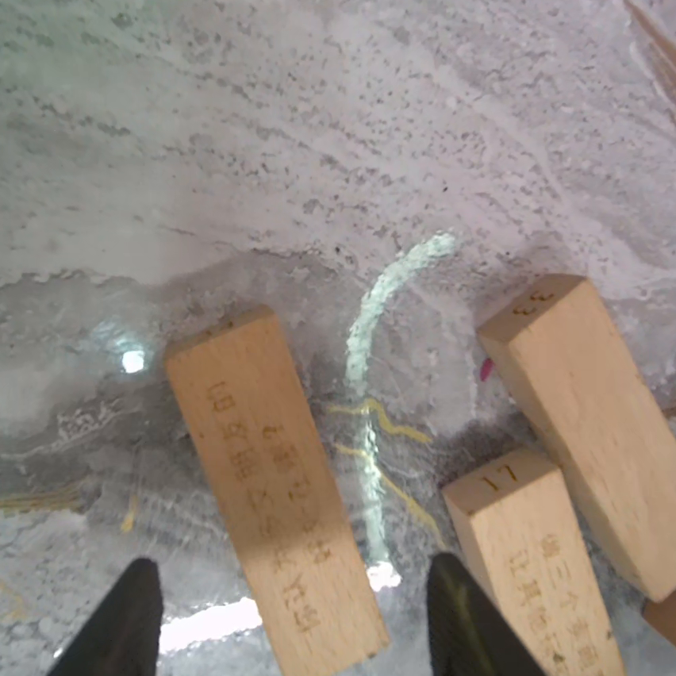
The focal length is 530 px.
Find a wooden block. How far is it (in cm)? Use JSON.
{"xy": [552, 340], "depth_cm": 12.1}
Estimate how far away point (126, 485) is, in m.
0.120
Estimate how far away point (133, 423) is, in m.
0.120
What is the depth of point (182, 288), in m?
0.120
